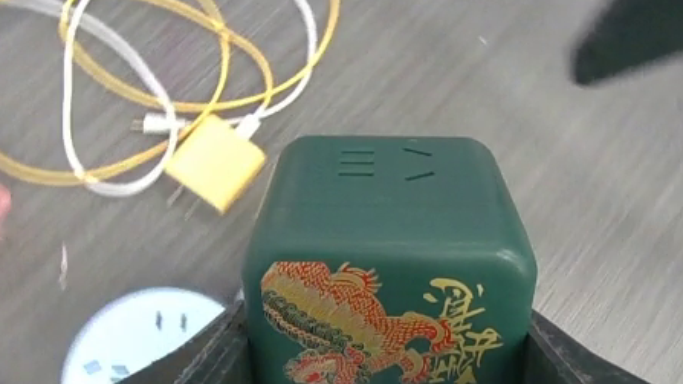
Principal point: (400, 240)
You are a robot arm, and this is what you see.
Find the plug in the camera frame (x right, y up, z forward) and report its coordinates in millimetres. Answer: (-3, -9, 112)
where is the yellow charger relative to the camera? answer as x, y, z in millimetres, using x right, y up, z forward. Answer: (-105, 45, 342)
